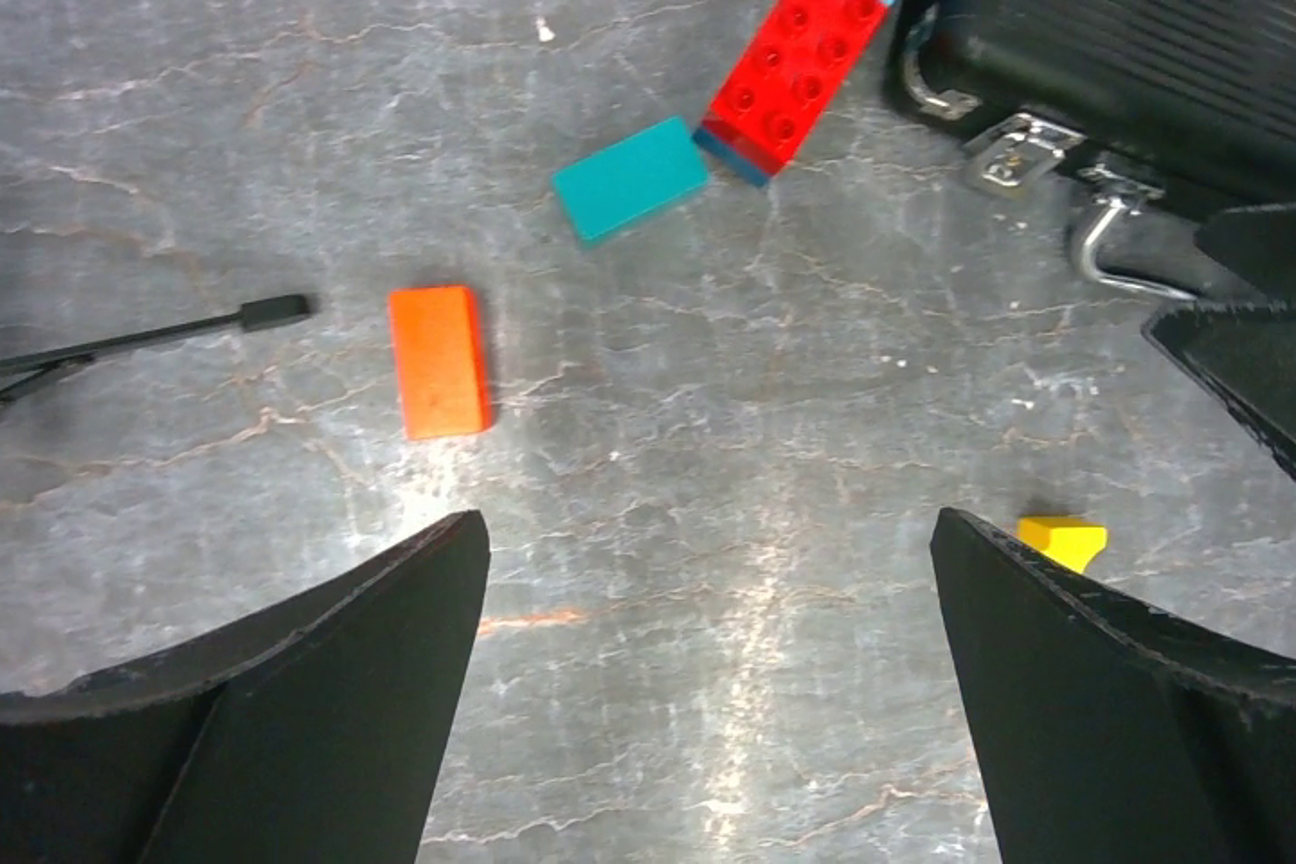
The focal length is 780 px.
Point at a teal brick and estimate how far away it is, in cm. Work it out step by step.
Location: (629, 177)
Endpoints: (566, 212), (697, 146)
Span in the image = √((697 − 566)² + (212 − 146)²) = 147 px
Real span ≈ 5.1 cm
Distance from the camera = focal length × real span ÷ span in the image = 780 × 5.1 ÷ 147 = 27.1 cm
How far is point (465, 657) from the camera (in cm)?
13.7
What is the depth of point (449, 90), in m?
0.279
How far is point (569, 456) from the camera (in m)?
0.299
